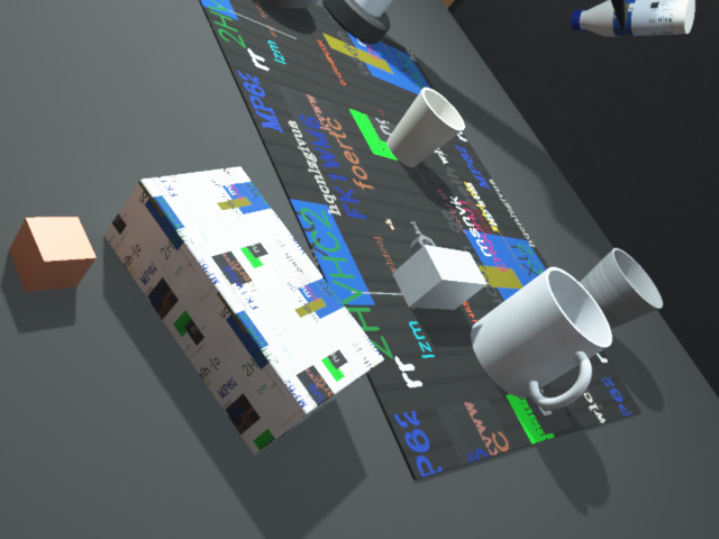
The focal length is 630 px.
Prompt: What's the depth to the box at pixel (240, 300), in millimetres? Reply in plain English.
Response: The box at pixel (240, 300) appears at a camera distance of 373mm.

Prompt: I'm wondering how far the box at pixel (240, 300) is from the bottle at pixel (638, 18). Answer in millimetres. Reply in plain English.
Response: Between the bottle at pixel (638, 18) and the box at pixel (240, 300), the distance is 814mm.

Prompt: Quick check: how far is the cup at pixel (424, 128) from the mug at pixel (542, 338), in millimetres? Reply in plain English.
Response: From the cup at pixel (424, 128) to the mug at pixel (542, 338) it is 293mm.

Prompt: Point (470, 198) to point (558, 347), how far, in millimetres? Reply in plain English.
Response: Measured in 3D, the distance from point (470, 198) to point (558, 347) is 324mm.

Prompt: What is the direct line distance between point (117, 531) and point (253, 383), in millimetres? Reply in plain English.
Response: Going straight from point (117, 531) to point (253, 383) covers 103mm.

